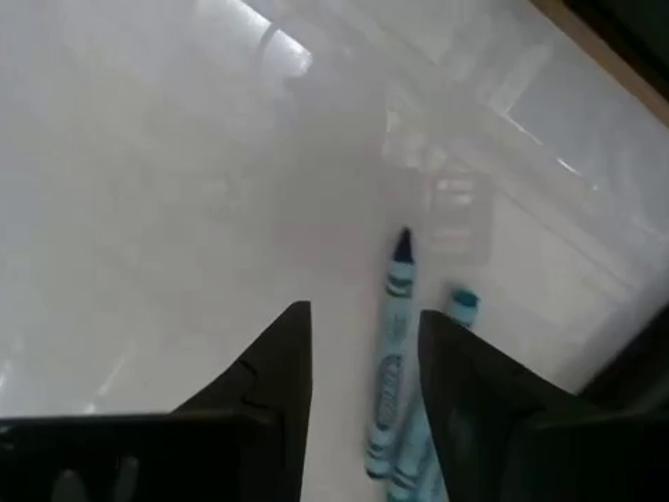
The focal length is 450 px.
So how far away from us is pixel (x=275, y=67) in this picture in inches? A rough figure will do.
5 inches, roughly.

If I drew a straight line from pixel (x=275, y=67) to pixel (x=644, y=356), how long would it be in inches? A rough figure will do.
~6 inches

Taking 4 inches as the threshold, is pixel (x=184, y=339) beyond it from the camera? Reply YES or NO.
YES.

How far is pixel (x=364, y=306) from where the picture was taken in inches? A rough figure will do.
Roughly 6 inches from the viewpoint.

what is distance of pixel (x=644, y=356) to the camera
In inches, please. A rough figure will do.
It's roughly 6 inches from the lens.

